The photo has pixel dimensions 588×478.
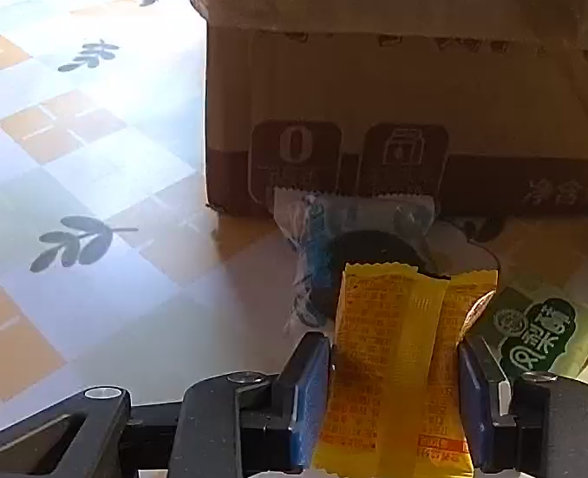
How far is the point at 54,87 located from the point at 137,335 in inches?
7.58

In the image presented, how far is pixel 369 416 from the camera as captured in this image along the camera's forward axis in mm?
139

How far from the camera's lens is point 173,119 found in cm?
33.7

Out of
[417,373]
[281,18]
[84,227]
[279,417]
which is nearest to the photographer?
[279,417]

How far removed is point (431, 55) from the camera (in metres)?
0.23

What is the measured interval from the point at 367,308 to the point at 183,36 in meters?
0.32

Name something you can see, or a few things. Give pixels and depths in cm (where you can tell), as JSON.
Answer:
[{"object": "small orange snack packet", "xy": [400, 378], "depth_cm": 13.8}, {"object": "green packet", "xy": [539, 329], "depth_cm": 22.2}, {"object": "clear-wrapped dark cookie", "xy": [351, 247]}]

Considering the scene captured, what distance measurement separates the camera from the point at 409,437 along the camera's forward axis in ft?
0.45

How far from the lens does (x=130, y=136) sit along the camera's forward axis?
32.4 cm

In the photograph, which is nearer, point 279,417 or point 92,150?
point 279,417

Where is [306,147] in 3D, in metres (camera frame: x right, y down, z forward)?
(0.005, -0.036, 0.254)

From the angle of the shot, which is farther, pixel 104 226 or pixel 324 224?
pixel 104 226

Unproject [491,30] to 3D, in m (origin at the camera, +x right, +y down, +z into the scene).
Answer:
(0.070, -0.075, 0.218)

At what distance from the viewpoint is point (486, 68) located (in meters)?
0.23

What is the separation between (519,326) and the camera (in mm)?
224

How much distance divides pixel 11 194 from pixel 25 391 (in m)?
0.11

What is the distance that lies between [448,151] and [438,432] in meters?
0.15

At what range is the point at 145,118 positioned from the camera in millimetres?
337
